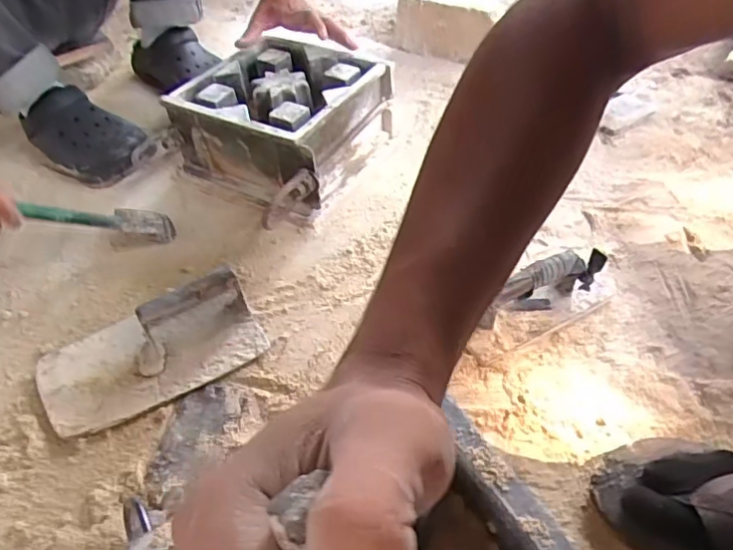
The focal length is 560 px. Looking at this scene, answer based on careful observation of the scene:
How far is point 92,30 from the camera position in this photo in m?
0.881

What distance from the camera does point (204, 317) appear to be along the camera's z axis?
61.8 centimetres

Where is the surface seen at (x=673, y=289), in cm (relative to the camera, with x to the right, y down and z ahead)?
(34.8, 1.6, 63.0)

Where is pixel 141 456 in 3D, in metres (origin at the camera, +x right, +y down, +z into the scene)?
(-0.211, 0.171, 0.521)

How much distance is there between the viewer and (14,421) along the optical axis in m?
0.551

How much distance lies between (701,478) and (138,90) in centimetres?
94.1

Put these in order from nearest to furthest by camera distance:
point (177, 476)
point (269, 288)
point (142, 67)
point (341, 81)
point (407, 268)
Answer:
point (407, 268) → point (177, 476) → point (269, 288) → point (341, 81) → point (142, 67)

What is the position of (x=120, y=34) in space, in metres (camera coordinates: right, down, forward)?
(-0.496, -0.484, 1.117)

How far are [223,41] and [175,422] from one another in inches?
30.28

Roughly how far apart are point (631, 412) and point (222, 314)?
435mm

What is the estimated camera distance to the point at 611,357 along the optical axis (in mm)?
579

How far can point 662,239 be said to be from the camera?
688mm

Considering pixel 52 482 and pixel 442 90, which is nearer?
pixel 52 482

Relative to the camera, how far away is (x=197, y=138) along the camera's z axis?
0.735 metres

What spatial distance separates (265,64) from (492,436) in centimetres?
56.7

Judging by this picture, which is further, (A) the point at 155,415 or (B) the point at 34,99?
(B) the point at 34,99

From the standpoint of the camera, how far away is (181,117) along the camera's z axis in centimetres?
71.4

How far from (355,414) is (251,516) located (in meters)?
0.036

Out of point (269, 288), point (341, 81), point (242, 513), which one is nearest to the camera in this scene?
point (242, 513)

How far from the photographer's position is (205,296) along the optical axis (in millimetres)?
572

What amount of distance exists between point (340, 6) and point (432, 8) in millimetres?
299

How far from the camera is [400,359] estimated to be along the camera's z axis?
0.634ft

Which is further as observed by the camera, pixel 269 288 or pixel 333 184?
pixel 333 184
